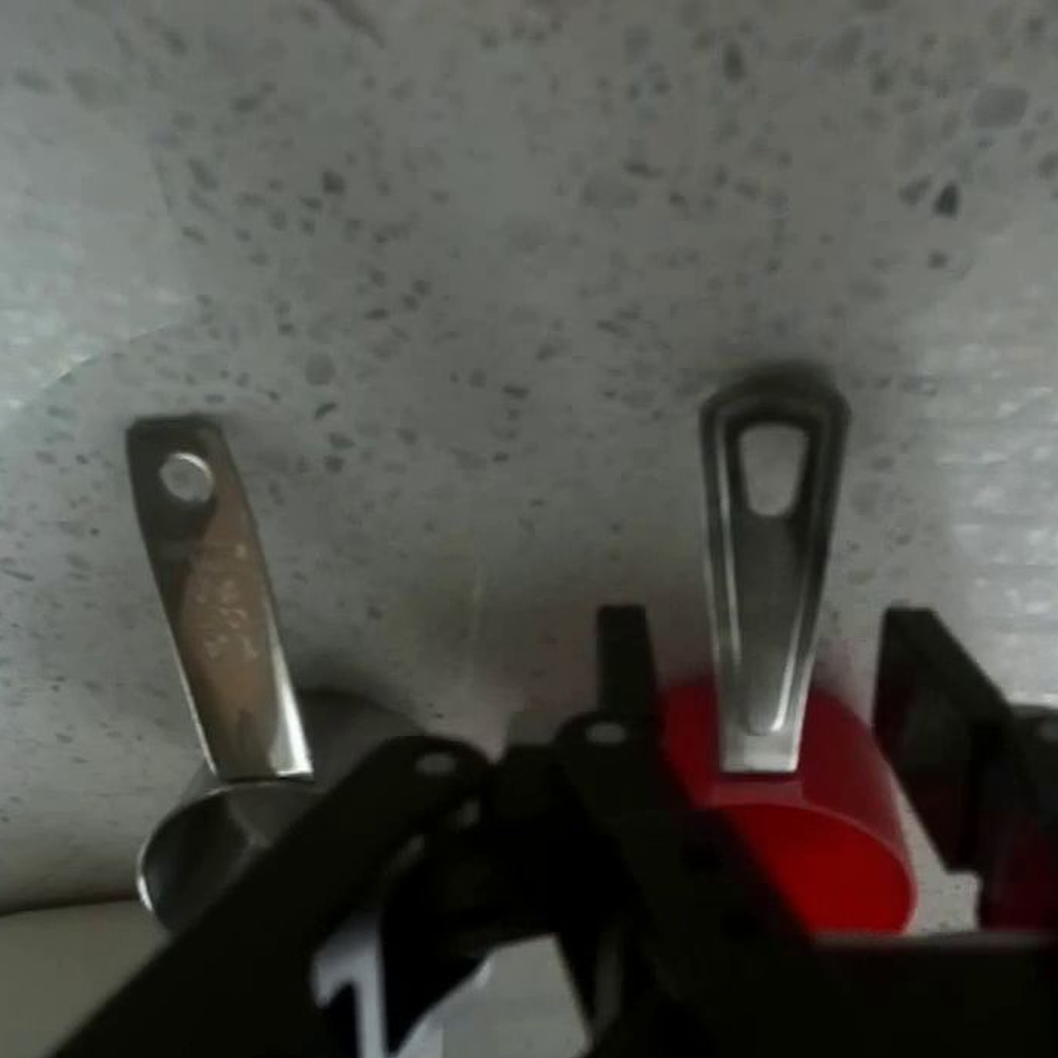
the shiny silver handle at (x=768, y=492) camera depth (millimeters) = 163
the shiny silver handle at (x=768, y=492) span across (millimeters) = 17
